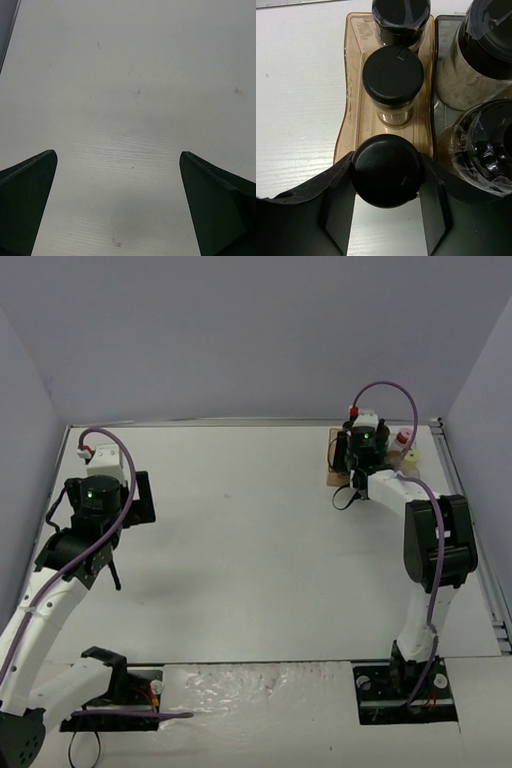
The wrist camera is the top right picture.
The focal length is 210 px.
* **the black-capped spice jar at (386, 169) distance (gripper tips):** 0.030 m
